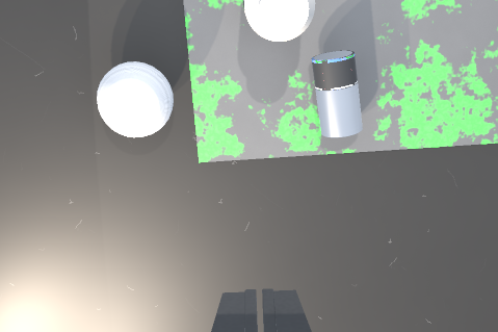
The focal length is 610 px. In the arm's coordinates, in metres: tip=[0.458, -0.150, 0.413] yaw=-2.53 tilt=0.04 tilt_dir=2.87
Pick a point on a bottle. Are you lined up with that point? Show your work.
Bottle: at (279, 18)
Going straight down, the gripper lands at: (237, 40)
Offset right in the image ≈ 0.025 m
Offset up in the image ≈ 0.027 m
Image right, in the arm's axes = (cos(yaw), sin(yaw)) = (cos(-2.53), sin(-2.53)) = (-0.819, -0.574)
Image up, in the arm's axes = (-sin(yaw), cos(yaw)) = (0.574, -0.819)
Move = offset right * image right + offset up * image up = 0.025 * (-0.819, -0.574) + 0.027 * (0.574, -0.819) = (-0.005, -0.036) m
New position = tip + move = (0.458, -0.150) + (-0.005, -0.036) = (0.453, -0.186) m
Distance to move = sqrt((-0.005)^2 + (-0.036)^2) = 0.036 m
Lined up (within 0.02 m)? 0.036 >= 0.02, so no
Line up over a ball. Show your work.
Ball: at (134, 99)
Going straight down, the gripper lands at: (237, 40)
Offset right in the image ≈ -0.075 m
Offset up in the image ≈ -0.030 m
Image right, in the arm's axes = (cos(yaw), sin(yaw)) = (cos(-2.53), sin(-2.53)) = (-0.819, -0.574)
Image up, in the arm's axes = (-sin(yaw), cos(yaw)) = (0.574, -0.819)
Move = offset right * image right + offset up * image up = -0.075 * (-0.819, -0.574) + (-0.030) * (0.574, -0.819) = (0.044, 0.068) m
New position = tip + move = (0.458, -0.150) + (0.044, 0.068) = (0.502, -0.082) m
Distance to move = sqrt(0.044^2 + 0.068^2) = 0.081 m
Already lined up (within 0.02 m)? 0.081 >= 0.02, so no
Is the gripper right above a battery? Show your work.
Battery: at (337, 94)
Going straight down, the gripper lands at: (237, 40)
Offset right in the image ≈ 0.074 m
Offset up in the image ≈ -0.037 m
Image right, in the arm's axes = (cos(yaw), sin(yaw)) = (cos(-2.53), sin(-2.53)) = (-0.819, -0.574)
Image up, in the arm's axes = (-sin(yaw), cos(yaw)) = (0.574, -0.819)
Move = offset right * image right + offset up * image up = 0.074 * (-0.819, -0.574) + (-0.037) * (0.574, -0.819) = (-0.082, -0.012) m
New position = tip + move = (0.458, -0.150) + (-0.082, -0.012) = (0.376, -0.162) m
Distance to move = sqrt((-0.082)^2 + (-0.012)^2) = 0.083 m
Lined up (within 0.02 m)? 0.083 >= 0.02, so no
